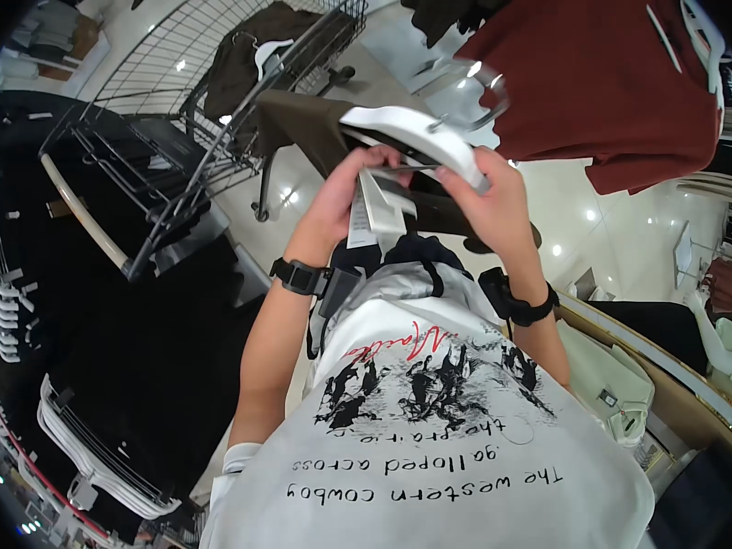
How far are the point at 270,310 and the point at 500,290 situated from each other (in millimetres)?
279

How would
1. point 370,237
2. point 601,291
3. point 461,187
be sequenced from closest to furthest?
point 461,187
point 370,237
point 601,291

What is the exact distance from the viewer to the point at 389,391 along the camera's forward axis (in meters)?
0.24

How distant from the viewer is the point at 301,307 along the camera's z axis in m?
0.34

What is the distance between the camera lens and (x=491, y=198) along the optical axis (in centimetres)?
24.1

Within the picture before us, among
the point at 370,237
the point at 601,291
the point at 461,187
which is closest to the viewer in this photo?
the point at 461,187

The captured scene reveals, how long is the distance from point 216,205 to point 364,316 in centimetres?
122.4

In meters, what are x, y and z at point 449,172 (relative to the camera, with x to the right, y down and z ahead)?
(0.080, -0.097, 0.247)

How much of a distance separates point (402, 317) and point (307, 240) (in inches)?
5.56

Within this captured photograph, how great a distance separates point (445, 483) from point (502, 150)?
0.92 m

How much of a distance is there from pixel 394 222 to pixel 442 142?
11.5 cm

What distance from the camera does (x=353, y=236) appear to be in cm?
33.6

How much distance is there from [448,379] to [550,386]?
117mm

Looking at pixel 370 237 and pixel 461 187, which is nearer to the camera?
pixel 461 187

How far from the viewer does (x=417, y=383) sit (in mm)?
248

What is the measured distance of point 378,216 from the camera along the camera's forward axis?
29.4 centimetres

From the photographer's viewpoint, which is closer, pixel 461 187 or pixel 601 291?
pixel 461 187

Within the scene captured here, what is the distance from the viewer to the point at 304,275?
31.6 cm

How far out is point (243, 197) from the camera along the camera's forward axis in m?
1.24

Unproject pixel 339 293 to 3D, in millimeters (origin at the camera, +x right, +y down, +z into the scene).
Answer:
(-32, 22, 335)

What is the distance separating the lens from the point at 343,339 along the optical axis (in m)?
0.34

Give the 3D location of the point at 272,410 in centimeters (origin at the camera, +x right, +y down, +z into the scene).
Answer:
(-11.3, 16.4, 29.7)
